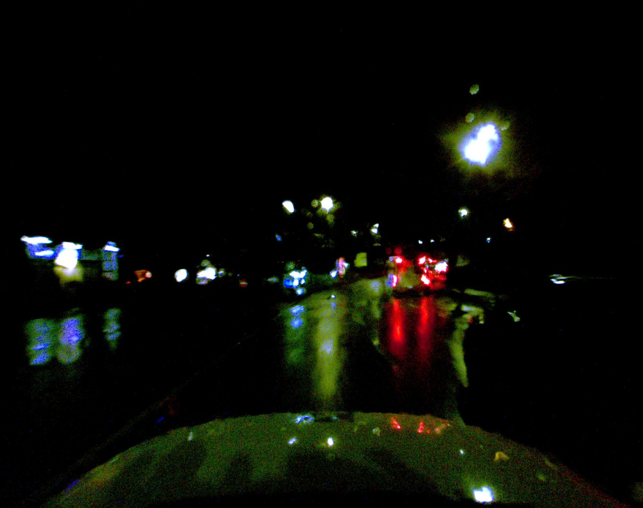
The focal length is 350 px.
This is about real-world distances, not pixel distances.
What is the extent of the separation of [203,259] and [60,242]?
19436mm

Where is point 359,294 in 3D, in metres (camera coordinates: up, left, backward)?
(-8.81, -8.46, -76.54)

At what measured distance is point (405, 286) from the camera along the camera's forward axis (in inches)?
1103

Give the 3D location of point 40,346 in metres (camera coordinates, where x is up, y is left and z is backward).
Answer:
(-1.99, 6.06, -7.52)

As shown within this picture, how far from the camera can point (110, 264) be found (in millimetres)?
44949

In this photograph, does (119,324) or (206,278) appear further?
(206,278)

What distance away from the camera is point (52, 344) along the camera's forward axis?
316 inches

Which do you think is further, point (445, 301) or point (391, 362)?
point (445, 301)

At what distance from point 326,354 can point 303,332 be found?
8.06 feet

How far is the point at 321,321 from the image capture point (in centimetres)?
1162

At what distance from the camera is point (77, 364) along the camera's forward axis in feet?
20.2

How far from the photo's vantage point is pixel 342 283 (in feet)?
253

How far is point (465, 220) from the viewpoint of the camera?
948 inches

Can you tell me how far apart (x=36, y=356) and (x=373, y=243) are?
71.8 metres

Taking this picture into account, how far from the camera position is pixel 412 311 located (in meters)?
27.7

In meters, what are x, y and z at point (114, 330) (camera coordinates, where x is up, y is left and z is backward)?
(-2.19, 5.91, -9.99)

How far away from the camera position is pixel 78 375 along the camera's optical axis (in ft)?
17.7

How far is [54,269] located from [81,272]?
10.9 ft

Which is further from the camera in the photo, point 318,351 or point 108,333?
point 108,333

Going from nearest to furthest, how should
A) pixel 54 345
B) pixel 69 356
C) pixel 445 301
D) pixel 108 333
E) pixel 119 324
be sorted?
pixel 69 356 < pixel 54 345 < pixel 108 333 < pixel 119 324 < pixel 445 301

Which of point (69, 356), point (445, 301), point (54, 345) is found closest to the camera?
point (69, 356)

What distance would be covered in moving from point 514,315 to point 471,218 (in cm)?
2126

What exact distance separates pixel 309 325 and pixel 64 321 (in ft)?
28.7
